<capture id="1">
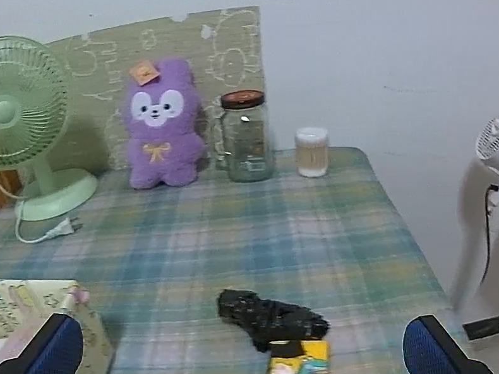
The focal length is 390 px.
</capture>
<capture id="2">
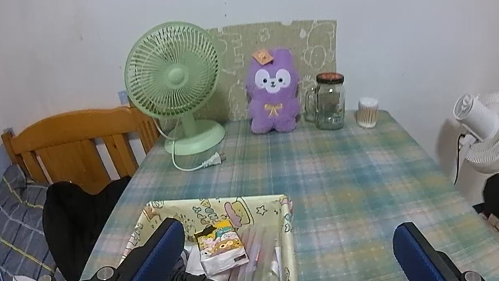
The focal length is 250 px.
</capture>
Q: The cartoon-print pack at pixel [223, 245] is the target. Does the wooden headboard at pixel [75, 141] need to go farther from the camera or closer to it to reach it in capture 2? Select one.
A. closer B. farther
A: A.
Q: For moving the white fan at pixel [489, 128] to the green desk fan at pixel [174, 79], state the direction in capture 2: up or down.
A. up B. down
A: A.
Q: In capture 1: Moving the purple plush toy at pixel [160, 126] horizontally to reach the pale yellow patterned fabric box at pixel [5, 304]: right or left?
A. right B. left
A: B.
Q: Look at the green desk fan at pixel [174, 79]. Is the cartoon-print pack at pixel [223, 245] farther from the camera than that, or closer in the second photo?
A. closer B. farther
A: A.
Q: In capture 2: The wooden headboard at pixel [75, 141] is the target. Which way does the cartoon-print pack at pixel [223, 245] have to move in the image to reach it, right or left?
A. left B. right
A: A.
